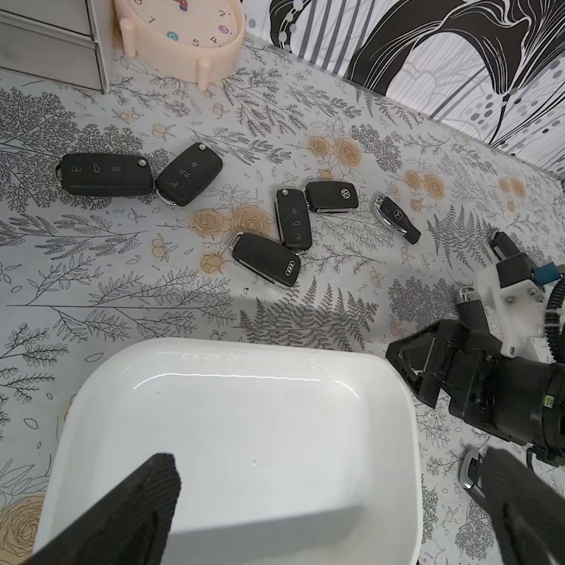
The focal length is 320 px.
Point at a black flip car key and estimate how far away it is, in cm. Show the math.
Position in the image: (295, 230)
Opposite edges: (288, 189), (298, 251)
Span in the image = sqrt((298 - 288)^2 + (251 - 189)^2) = 63 px
Actual span: about 6.6 cm
Distance from the camera = focal length * actual span / span in the image = 320 * 6.6 / 63 = 33.5 cm
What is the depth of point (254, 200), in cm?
34.0
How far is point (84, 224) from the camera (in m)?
0.265
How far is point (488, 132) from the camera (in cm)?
59.4
